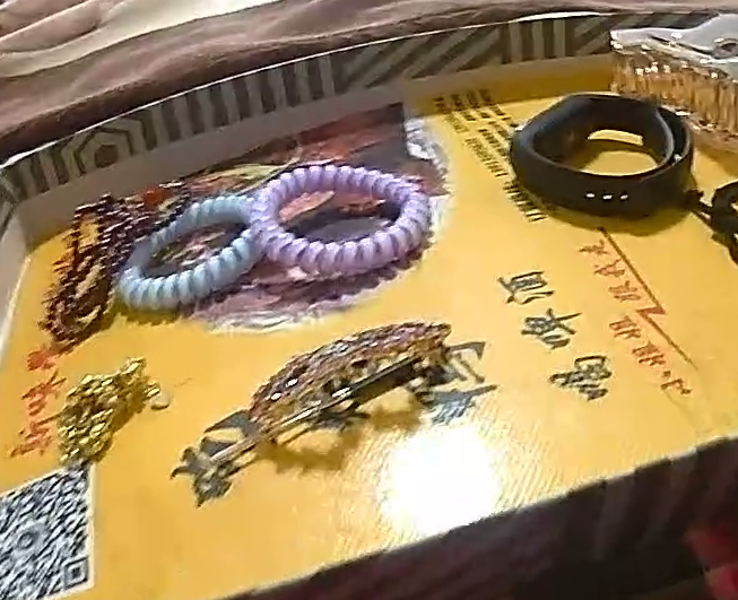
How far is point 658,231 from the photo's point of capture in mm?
196

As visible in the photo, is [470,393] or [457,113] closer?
[470,393]

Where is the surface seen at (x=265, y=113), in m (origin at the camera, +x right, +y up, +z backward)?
(-0.046, 0.079, -0.285)

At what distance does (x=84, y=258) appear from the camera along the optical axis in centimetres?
22.6

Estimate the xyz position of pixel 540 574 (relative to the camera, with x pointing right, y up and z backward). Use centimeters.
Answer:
(2.9, -4.8, -11.2)

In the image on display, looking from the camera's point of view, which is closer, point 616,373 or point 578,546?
point 578,546

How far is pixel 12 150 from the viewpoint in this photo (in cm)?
51.3

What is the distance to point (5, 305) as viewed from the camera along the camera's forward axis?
240 mm

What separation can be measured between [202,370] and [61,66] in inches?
25.68

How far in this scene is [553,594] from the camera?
0.117 m

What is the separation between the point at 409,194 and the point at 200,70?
395 millimetres

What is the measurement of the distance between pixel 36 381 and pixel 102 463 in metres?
0.053

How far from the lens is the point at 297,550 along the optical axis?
133mm

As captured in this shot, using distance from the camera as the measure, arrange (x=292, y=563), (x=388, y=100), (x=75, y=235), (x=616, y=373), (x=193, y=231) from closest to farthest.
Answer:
1. (x=292, y=563)
2. (x=616, y=373)
3. (x=193, y=231)
4. (x=75, y=235)
5. (x=388, y=100)

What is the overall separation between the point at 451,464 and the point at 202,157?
19.6 centimetres

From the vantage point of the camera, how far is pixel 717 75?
0.722ft

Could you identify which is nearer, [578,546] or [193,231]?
[578,546]

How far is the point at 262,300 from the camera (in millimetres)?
199

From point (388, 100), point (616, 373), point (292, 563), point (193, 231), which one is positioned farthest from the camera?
point (388, 100)

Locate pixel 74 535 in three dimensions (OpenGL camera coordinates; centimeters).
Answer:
(-7.2, -4.9, -14.8)

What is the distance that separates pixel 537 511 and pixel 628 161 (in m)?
0.173

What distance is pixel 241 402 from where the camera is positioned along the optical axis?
6.62 inches
